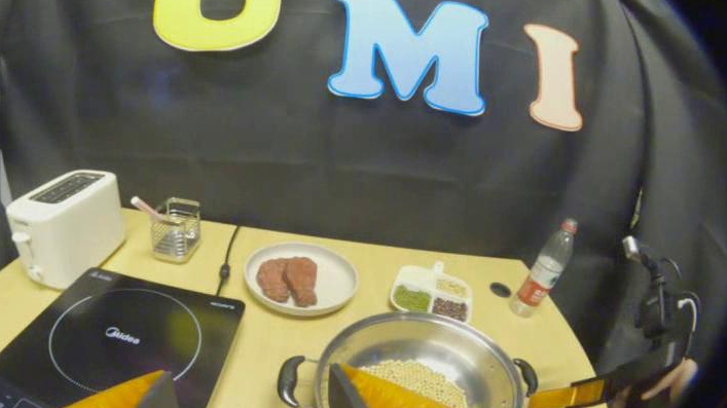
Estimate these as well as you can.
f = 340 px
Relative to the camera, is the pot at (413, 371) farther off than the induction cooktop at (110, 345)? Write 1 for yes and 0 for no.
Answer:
1
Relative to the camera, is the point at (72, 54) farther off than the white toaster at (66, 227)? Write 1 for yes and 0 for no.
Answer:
1
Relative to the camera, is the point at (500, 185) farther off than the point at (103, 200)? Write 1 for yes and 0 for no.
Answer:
1
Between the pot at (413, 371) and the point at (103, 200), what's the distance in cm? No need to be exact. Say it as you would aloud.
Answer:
sixty-three centimetres
